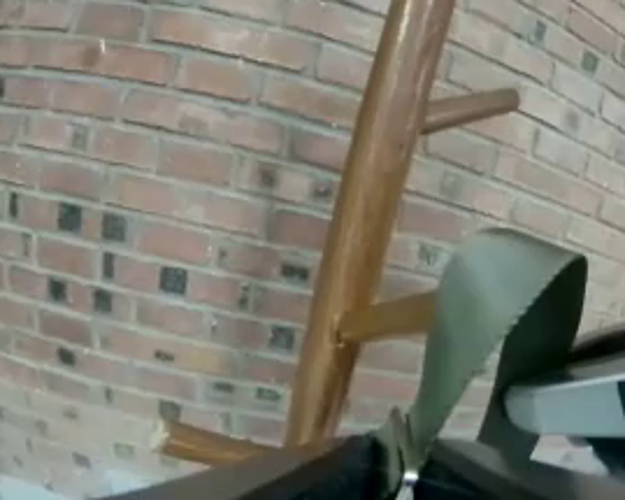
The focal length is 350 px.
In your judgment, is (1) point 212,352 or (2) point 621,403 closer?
(2) point 621,403

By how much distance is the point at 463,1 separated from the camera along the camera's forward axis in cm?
43.3

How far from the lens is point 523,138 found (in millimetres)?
475

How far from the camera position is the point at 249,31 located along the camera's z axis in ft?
1.48

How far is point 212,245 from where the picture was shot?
0.52 metres

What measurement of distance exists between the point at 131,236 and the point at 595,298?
0.82 meters

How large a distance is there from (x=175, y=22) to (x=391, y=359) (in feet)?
1.99

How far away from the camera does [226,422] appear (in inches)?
22.85

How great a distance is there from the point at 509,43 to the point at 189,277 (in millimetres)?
606

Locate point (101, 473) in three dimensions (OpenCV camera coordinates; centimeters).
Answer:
(-44.7, 43.2, 60.6)

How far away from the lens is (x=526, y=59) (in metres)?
0.45

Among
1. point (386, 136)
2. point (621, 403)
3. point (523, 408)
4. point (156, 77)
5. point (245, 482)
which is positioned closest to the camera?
point (245, 482)

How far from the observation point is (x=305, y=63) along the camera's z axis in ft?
1.51

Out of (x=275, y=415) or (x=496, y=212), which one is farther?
(x=275, y=415)

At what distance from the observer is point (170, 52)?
45.7cm

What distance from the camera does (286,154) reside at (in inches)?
19.20

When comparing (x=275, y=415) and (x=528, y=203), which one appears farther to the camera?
(x=275, y=415)

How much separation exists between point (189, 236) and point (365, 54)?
35.6 centimetres

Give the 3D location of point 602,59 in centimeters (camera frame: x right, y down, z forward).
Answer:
(48.7, -35.3, 43.9)

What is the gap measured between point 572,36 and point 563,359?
0.59 metres

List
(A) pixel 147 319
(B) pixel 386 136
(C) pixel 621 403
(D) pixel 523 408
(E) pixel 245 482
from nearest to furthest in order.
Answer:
(E) pixel 245 482
(C) pixel 621 403
(D) pixel 523 408
(B) pixel 386 136
(A) pixel 147 319

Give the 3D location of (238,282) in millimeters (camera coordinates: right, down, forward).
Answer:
(-111, 47, 527)

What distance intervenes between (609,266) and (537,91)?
36.9 centimetres
